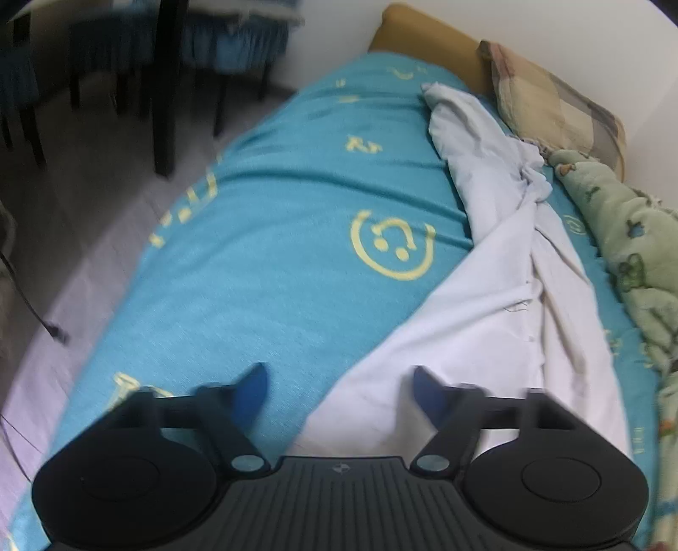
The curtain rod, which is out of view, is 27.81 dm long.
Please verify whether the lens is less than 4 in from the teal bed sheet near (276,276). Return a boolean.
false
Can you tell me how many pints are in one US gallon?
8 pints
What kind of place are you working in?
You are in a room, facing a bed.
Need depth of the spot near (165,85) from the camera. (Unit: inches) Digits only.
20.7
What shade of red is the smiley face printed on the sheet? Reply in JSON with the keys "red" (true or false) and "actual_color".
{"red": false, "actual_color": "yellow"}
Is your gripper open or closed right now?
It's open
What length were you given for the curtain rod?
27.81 dm
